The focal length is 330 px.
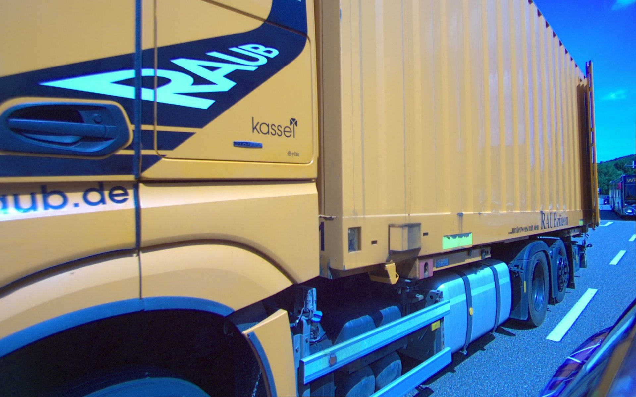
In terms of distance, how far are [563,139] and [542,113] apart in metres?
1.12

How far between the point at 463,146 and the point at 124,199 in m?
2.46

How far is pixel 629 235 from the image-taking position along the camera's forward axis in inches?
502

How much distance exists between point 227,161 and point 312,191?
1.48ft

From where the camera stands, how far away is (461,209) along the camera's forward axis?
2534 mm

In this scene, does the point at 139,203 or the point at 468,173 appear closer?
the point at 139,203

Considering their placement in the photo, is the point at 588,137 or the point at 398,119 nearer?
the point at 398,119

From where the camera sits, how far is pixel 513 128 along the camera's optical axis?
3.48 metres

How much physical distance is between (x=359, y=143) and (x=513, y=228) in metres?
2.11

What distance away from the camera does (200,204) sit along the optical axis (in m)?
1.50

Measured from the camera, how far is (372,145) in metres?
2.17

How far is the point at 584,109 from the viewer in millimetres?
6176

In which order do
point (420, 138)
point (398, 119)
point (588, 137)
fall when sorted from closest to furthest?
point (398, 119) < point (420, 138) < point (588, 137)

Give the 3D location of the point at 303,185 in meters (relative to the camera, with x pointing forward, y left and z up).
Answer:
(1.58, 0.05, 0.04)

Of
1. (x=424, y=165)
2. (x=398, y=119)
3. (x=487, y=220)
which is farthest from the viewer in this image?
(x=487, y=220)

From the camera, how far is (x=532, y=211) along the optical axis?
373 centimetres

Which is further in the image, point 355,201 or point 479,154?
point 479,154

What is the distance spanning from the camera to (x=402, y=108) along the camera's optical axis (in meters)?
1.68

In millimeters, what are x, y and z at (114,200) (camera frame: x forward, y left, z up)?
(1201, 727, -20)

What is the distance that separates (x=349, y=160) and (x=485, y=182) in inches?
69.7

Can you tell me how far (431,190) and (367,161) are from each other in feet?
1.52

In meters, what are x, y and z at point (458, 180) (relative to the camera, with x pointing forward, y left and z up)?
(2.56, -1.12, 0.10)

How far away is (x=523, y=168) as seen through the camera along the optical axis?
3590 mm
